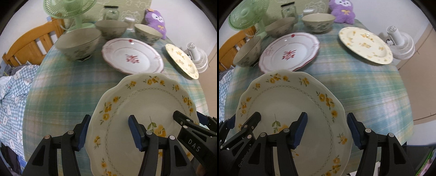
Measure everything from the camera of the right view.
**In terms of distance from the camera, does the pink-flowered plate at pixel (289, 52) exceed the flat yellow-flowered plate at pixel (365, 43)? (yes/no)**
no

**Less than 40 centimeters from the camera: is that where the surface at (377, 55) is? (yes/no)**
yes

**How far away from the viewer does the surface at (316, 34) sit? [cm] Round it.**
It's roughly 26 centimeters from the lens.

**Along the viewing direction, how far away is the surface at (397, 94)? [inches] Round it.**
Depth: 8 inches.

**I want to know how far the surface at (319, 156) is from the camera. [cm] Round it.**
Depth: 10 centimeters.

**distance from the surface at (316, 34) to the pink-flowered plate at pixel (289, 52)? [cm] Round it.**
Roughly 14 centimeters.

